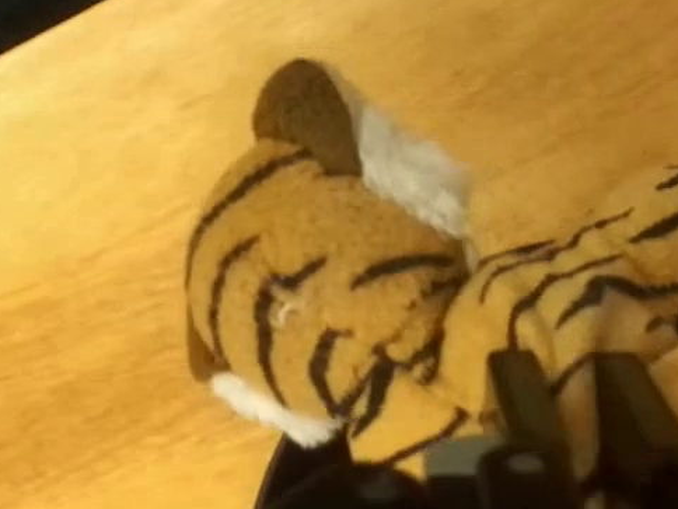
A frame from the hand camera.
- Report the point-to-point distance between the spot at pixel (502, 159) and the spot at pixel (53, 488). Report lengths in m. Digits only.
= 0.174
- Any idea how far the spot at pixel (496, 431) is from the spot at pixel (39, 442) (m)? Digits only.
= 0.221
- how far away is the spot at pixel (39, 442) from the camera in this shot
Report lengths in m. Digits only.
= 0.330
- Is the spot at pixel (53, 488) in front of the spot at pixel (496, 431), as seen from the camera? (yes/no)
= No
